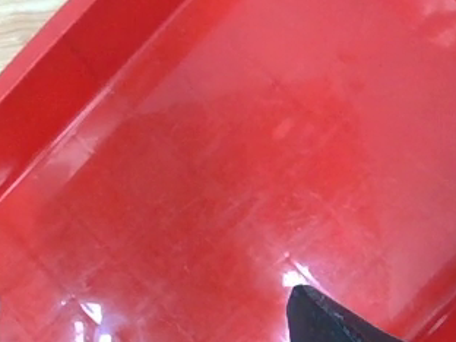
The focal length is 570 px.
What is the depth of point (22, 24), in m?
0.411
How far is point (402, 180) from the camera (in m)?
0.353
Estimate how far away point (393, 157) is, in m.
0.355
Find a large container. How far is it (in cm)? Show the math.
Location: (354, 88)
Opposite edges: (68, 3), (394, 333)
Size in pixels = sqrt((394 - 68)^2 + (333 - 3)^2) = 464 px
Physical size ≈ 27.4 cm
Depth = focal length * physical size / size in pixels = 570 * 27.4 / 464 = 33.7 cm
